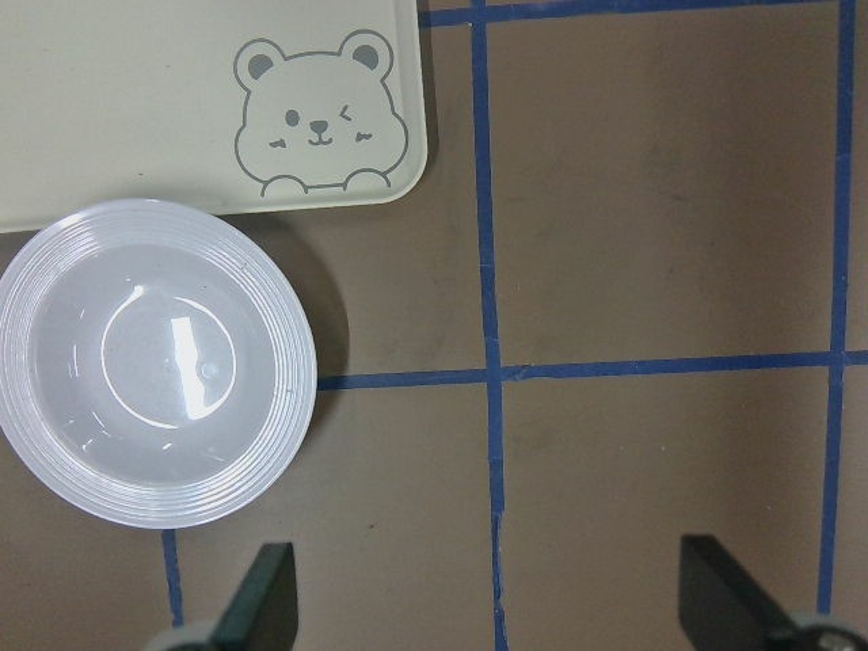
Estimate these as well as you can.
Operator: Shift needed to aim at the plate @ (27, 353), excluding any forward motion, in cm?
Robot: Left by 28.6cm, up by 1.0cm
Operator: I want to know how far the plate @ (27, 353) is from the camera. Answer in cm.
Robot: 42.0cm
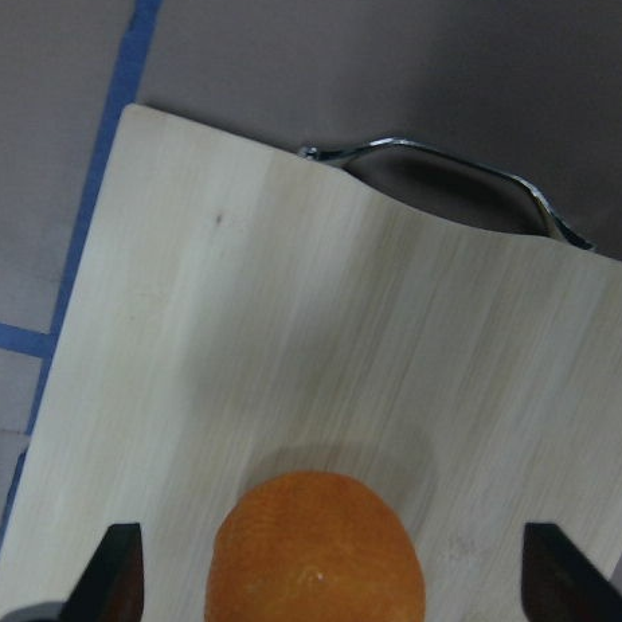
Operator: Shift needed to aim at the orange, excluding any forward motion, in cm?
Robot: Left by 0.2cm, down by 1.6cm
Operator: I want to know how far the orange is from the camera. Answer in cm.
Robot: 18.4cm
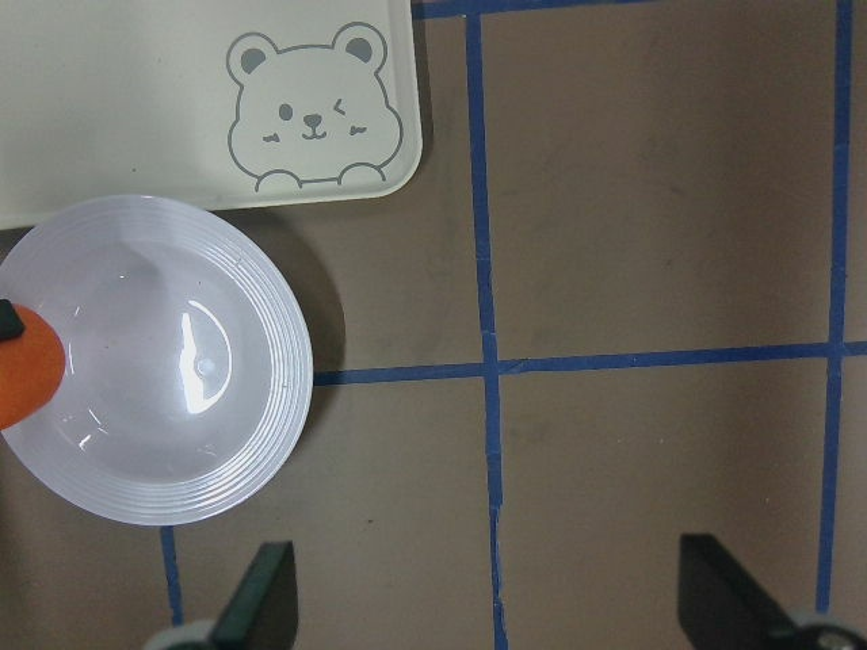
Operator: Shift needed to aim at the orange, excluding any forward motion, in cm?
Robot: Left by 24.6cm, up by 1.1cm
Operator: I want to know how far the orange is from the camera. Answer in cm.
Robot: 35.8cm
